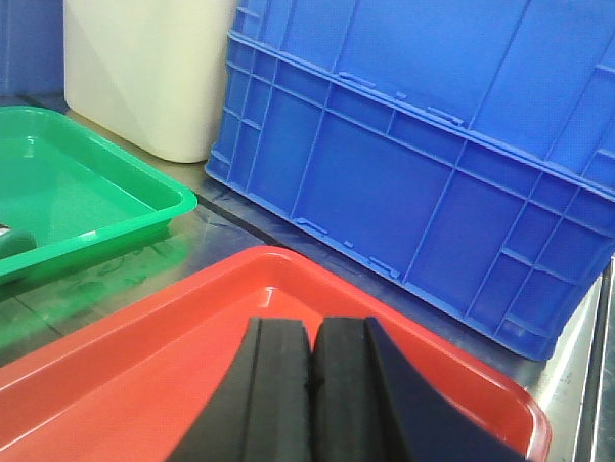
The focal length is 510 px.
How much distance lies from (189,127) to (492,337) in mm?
394

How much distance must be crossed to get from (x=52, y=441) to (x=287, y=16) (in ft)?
1.31

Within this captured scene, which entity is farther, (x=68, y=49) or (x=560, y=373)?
(x=68, y=49)

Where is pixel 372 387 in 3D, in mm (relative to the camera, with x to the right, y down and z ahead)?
(12, 28, 92)

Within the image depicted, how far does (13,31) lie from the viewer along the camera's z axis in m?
0.61

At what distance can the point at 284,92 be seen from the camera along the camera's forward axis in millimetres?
509

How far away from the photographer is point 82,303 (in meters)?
0.37

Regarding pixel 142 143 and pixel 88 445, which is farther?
pixel 142 143

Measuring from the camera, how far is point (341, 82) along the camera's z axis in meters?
0.47

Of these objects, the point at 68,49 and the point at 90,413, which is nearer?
the point at 90,413

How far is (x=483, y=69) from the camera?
0.41 meters

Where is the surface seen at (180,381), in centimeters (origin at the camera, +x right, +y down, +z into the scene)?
(-8.1, 9.7, 32.8)

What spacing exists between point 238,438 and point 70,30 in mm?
656

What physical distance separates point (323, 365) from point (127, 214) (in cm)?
42.3

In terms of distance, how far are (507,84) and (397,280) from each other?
0.668 feet

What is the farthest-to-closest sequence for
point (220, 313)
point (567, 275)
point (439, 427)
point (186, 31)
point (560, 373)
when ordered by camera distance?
point (186, 31) → point (560, 373) → point (567, 275) → point (220, 313) → point (439, 427)

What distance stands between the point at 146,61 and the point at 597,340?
55.2cm

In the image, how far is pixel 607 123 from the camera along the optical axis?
0.37 metres

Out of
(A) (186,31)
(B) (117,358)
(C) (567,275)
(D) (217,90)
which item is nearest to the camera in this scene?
(B) (117,358)

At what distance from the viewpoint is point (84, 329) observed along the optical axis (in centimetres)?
30.6

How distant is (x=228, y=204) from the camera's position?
0.56 meters

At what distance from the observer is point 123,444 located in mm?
282

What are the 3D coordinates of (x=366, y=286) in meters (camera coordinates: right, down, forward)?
(0.058, 0.054, 0.490)
